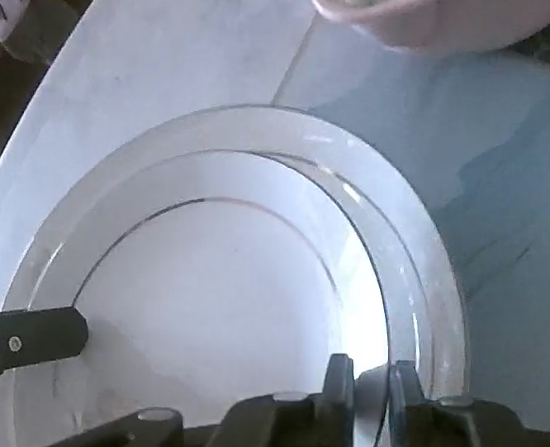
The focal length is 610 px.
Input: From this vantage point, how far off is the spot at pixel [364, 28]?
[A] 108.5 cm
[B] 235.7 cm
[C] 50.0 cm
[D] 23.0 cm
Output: [D]
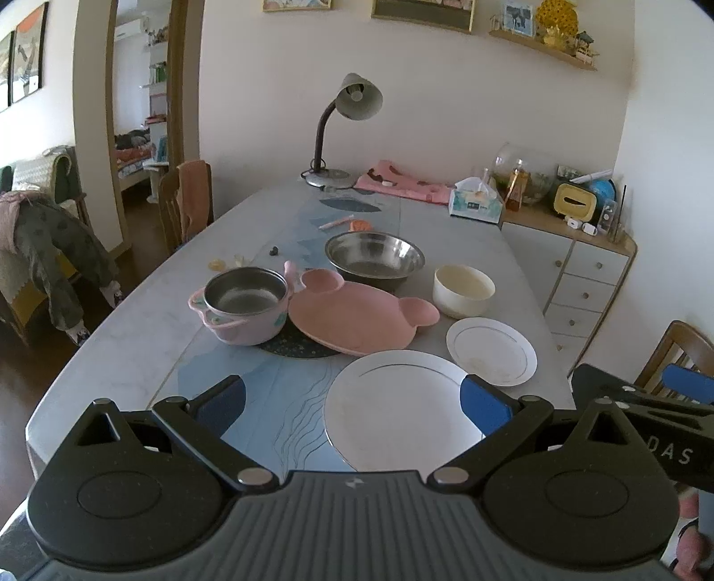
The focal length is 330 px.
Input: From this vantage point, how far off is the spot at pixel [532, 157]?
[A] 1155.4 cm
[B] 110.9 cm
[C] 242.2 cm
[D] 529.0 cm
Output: [B]
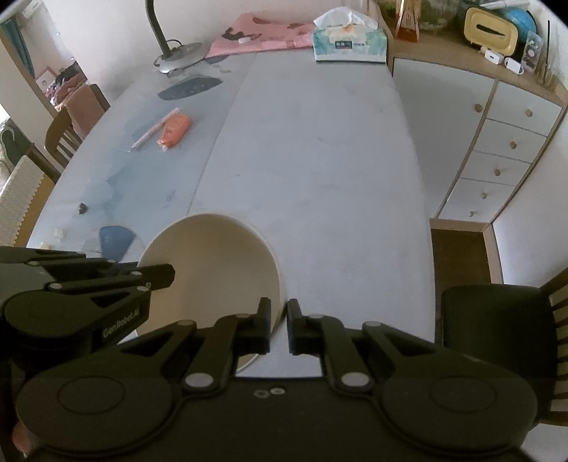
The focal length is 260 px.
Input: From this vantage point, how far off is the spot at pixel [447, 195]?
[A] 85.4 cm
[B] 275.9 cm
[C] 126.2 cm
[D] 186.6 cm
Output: [A]
